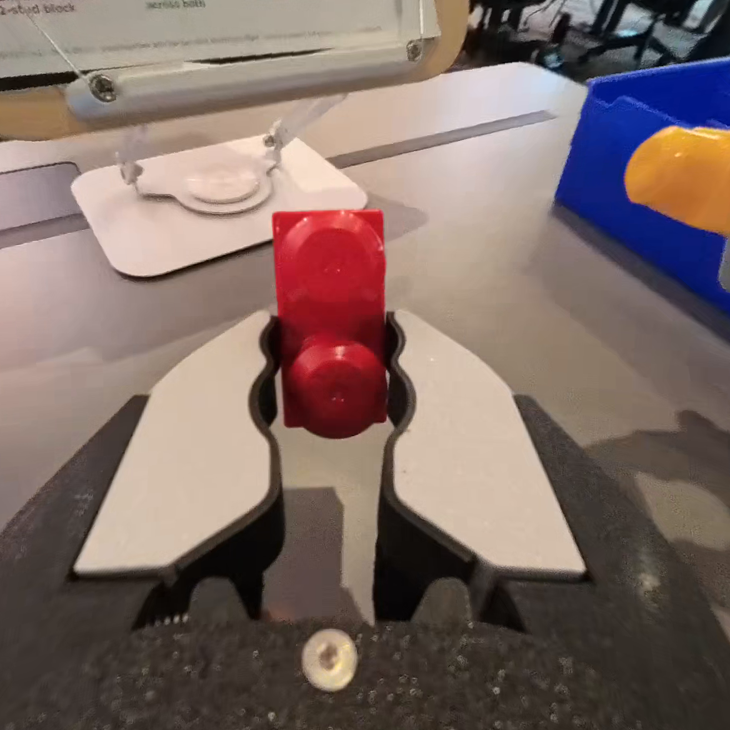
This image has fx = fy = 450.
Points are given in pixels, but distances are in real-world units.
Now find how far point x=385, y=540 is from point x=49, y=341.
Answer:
28.0 centimeters.
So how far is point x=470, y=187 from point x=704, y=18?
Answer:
493.5 centimeters.
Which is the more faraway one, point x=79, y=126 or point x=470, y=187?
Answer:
Point x=470, y=187.
